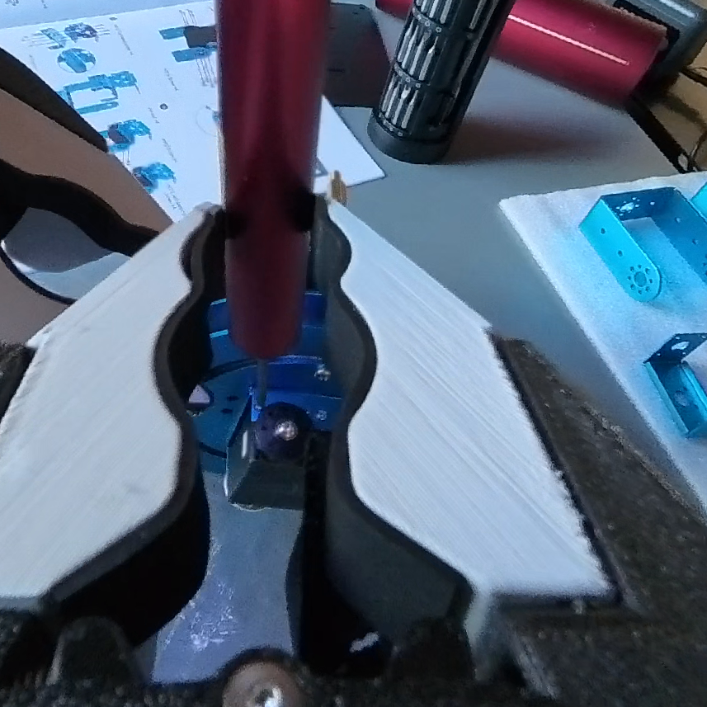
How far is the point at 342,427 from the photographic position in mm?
83

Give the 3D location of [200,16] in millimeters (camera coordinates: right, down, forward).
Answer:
(-113, -246, 449)

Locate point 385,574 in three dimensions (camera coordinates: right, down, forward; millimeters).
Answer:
(3, 23, 73)

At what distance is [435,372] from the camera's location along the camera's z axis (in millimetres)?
92

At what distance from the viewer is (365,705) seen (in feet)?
0.18

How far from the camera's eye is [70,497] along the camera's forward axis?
0.07 metres

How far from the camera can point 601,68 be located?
0.47 metres

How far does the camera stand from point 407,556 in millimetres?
71

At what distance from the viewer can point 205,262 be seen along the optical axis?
0.375 feet

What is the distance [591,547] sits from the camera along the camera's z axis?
7.3 centimetres

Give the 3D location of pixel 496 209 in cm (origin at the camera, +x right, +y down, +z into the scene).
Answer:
(8.5, -9.1, 41.7)

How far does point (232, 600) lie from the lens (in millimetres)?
259
